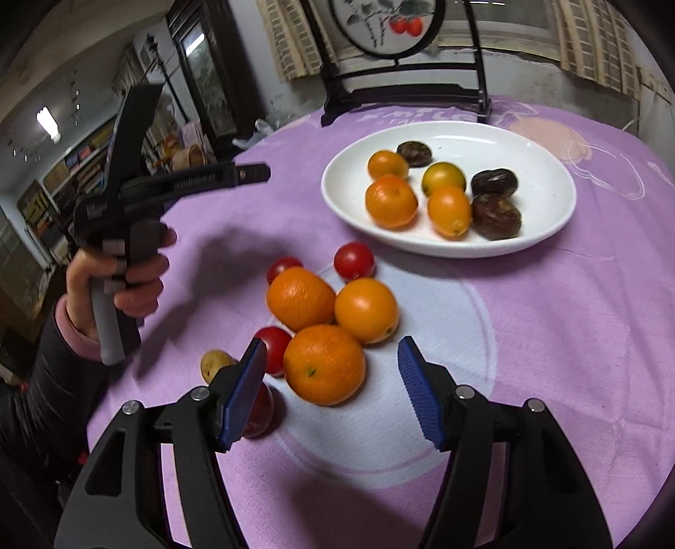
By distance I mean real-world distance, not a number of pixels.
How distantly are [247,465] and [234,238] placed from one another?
0.780 ft

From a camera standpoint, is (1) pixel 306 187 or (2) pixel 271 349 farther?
(1) pixel 306 187

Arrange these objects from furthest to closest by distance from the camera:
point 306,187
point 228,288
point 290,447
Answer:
1. point 306,187
2. point 228,288
3. point 290,447

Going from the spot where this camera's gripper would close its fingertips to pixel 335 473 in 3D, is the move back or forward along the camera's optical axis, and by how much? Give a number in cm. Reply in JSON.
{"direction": "back", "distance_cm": 2.1}

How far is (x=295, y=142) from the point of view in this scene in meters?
0.448

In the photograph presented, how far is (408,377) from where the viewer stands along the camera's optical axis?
103 millimetres

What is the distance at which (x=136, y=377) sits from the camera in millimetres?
186

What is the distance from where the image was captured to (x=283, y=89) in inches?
48.86

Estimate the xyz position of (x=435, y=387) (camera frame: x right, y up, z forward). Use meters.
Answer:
(0.035, -0.038, 0.079)

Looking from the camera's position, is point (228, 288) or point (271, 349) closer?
point (271, 349)

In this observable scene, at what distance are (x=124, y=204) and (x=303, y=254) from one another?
0.156 meters

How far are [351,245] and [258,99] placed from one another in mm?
1636

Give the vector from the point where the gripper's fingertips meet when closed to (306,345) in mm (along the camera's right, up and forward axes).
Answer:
(-15, 2, -4)

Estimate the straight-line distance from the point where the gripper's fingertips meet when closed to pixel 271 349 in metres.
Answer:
0.041

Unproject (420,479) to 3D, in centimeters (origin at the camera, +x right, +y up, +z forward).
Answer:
(4.3, -10.1, 9.5)

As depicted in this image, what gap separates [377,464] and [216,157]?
2143 mm

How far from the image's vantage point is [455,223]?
16.6 centimetres

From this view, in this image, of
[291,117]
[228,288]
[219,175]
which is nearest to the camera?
[219,175]

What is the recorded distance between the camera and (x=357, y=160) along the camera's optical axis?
0.288m

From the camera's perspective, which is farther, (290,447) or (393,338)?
(393,338)

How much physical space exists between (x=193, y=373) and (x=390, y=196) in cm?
20.9

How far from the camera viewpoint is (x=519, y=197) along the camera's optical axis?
19.5cm

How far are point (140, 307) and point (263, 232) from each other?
153mm

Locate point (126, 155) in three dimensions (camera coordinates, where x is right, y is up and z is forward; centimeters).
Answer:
(-13.7, 7.9, 11.5)

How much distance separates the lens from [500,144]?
0.789 feet

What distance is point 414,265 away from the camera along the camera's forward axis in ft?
0.613

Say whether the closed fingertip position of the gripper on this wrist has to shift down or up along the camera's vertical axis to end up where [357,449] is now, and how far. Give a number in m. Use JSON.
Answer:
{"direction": "down", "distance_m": 0.056}
